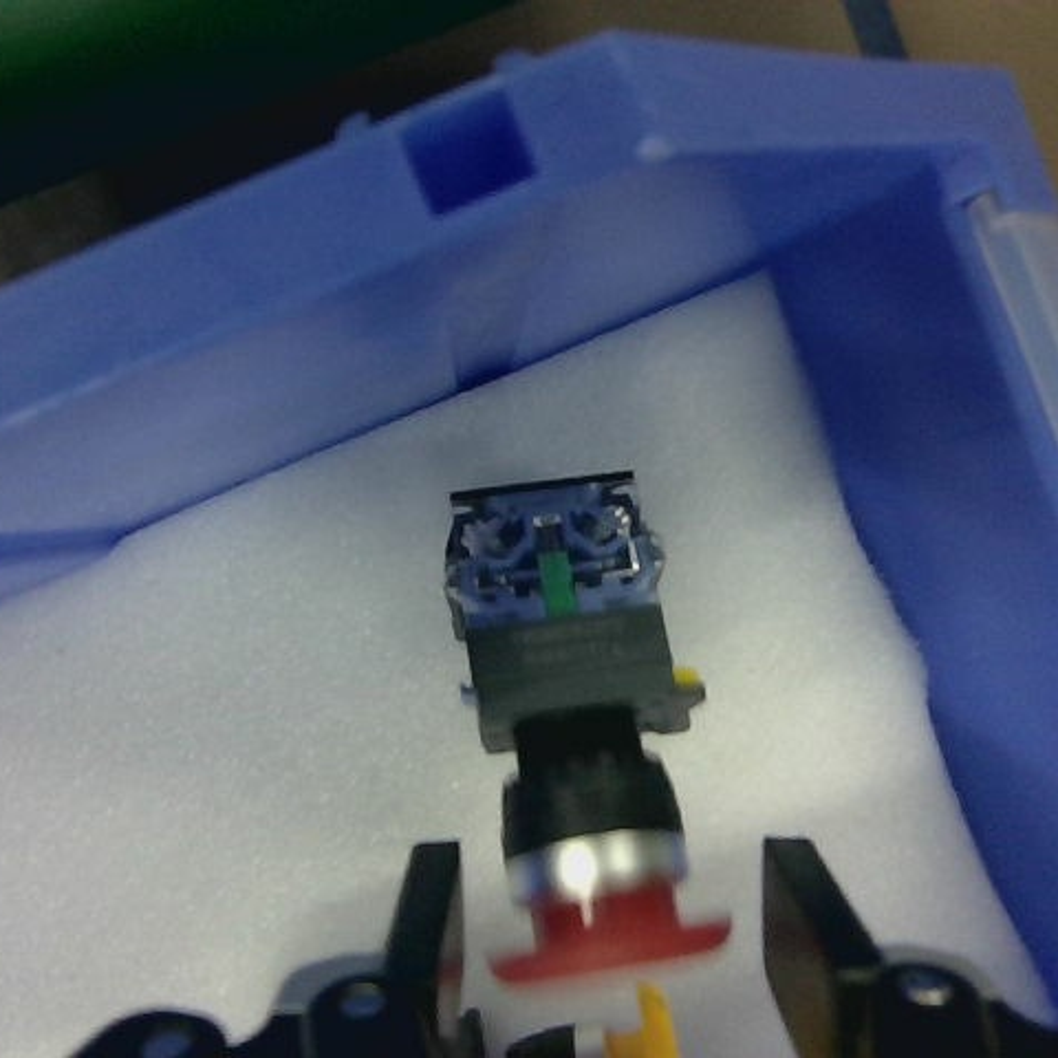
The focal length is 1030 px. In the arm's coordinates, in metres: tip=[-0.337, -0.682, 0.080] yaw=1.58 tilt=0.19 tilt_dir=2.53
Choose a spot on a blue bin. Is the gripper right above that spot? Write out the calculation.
Blue bin: at (611, 177)
Where the gripper would land: (610, 898)
Offset right in the picture ≈ -0.010 m
Offset up in the picture ≈ 0.087 m
Picture right, in the arm's axes = (cos(yaw), sin(yaw)) = (cos(1.58), sin(1.58)) = (-0.009, 1.000)
Picture up, in the arm's axes = (-sin(yaw), cos(yaw)) = (-1.000, -0.009)
Move = offset right × picture right + offset up × picture up = -0.010 × (-0.009, 1.000) + 0.087 × (-1.000, -0.009) = (-0.087, -0.011) m
Goal = tip + move = (-0.337, -0.682) + (-0.087, -0.011) = (-0.424, -0.693) m
Distance to move = √((-0.087)² + (-0.011)²) = 0.088 m
Lined up (within 0.02 m)? 0.088 ≥ 0.02, so no
